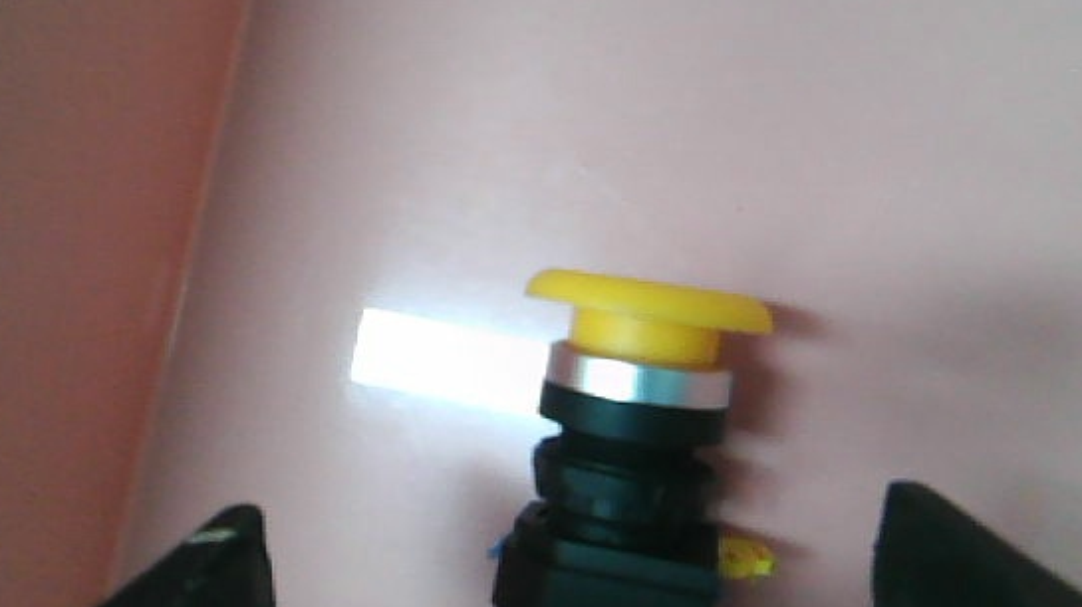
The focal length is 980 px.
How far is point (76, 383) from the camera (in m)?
0.165
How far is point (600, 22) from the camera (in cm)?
18.6
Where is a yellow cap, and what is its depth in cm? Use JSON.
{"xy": [638, 320], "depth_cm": 14.7}
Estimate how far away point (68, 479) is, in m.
0.167
